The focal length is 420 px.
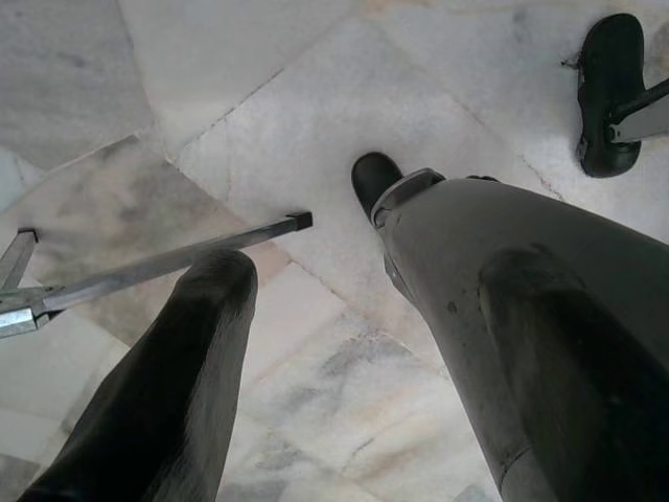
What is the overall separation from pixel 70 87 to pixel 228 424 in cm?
61.3

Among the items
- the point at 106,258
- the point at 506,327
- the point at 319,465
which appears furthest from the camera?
the point at 319,465

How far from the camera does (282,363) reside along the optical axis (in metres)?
0.66

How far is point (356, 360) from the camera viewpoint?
65.5 cm

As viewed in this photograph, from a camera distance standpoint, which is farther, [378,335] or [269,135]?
[378,335]

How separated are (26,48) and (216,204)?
0.30 meters

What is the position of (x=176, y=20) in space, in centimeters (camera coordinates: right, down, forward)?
(-19.5, -28.5, 50.8)

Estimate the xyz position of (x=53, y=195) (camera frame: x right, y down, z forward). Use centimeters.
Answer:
(-39.9, -8.0, 58.6)

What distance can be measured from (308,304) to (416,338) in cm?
17.3

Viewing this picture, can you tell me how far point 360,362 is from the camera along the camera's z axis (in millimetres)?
656

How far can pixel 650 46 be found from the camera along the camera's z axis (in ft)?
1.64

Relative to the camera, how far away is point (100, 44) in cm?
51.9

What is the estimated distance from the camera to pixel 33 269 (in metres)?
0.62

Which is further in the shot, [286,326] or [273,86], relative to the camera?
[286,326]

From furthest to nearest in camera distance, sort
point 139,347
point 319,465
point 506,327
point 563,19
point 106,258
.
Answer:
point 319,465 → point 106,258 → point 563,19 → point 506,327 → point 139,347

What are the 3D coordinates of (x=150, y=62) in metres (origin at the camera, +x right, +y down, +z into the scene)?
(-0.235, -0.241, 0.525)

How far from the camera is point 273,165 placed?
1.855 feet

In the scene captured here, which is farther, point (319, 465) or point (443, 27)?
point (319, 465)

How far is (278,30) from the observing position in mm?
511

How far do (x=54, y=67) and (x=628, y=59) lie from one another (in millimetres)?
708

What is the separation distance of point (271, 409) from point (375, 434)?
18.1 cm

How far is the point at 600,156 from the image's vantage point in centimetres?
51.8

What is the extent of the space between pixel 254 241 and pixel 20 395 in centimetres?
54.2
